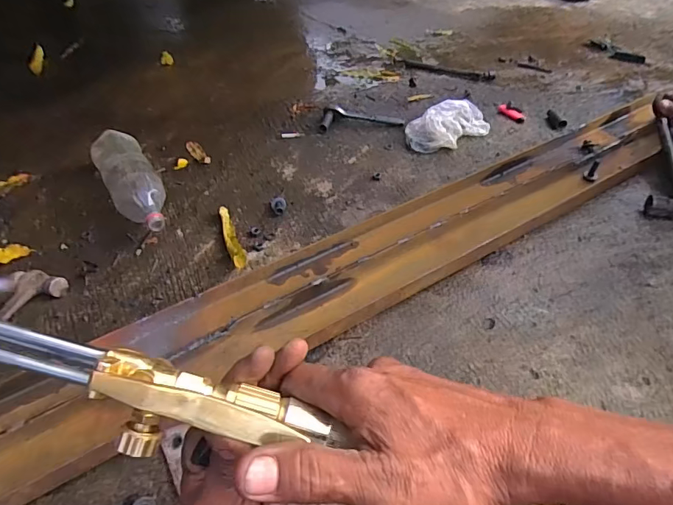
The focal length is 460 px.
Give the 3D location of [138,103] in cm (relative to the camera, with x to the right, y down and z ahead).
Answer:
(-48.6, -36.5, 112.2)

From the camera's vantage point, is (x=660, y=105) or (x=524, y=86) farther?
(x=524, y=86)

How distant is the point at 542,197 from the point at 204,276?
2.009ft

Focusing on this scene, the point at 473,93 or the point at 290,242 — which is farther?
the point at 473,93

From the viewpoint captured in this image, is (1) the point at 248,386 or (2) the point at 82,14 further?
(2) the point at 82,14

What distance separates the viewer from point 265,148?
98.7 centimetres

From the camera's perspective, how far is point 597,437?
200 millimetres

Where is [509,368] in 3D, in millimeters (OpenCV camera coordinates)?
(239, 160, 633)

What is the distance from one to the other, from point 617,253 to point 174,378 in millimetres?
766

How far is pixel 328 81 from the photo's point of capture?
3.975 feet

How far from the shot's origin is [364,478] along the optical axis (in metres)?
0.199

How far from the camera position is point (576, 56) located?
4.226 feet

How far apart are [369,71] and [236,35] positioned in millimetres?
488

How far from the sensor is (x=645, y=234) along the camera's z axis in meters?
0.794

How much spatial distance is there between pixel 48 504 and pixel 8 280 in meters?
0.374

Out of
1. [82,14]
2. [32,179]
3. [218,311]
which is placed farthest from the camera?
[82,14]

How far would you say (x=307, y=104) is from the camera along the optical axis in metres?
1.118

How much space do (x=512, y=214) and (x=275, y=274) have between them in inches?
16.94

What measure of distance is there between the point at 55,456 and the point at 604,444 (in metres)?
0.616

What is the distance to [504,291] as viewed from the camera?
2.383ft

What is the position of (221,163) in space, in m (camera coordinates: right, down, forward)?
(-0.239, -0.186, 0.952)

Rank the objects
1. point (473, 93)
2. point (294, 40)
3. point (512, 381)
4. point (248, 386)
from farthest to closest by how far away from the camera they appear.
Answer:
point (294, 40)
point (473, 93)
point (512, 381)
point (248, 386)

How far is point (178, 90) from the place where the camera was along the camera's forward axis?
1.170 meters
